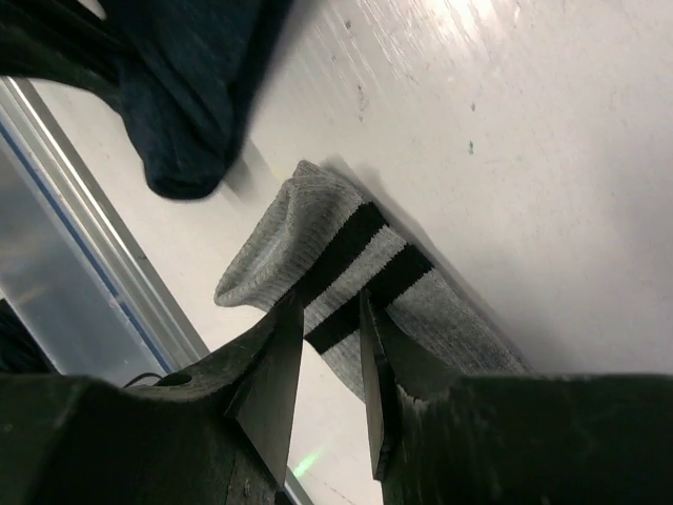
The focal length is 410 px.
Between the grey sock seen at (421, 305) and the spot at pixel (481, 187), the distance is 4.3 cm.
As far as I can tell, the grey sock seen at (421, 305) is 13.1 cm from the camera.
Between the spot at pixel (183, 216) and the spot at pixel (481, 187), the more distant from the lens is the spot at pixel (183, 216).
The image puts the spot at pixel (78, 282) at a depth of 37.1 cm.
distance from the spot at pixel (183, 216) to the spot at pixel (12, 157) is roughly 22.0 cm
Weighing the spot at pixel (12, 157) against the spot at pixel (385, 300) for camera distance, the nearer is the spot at pixel (385, 300).
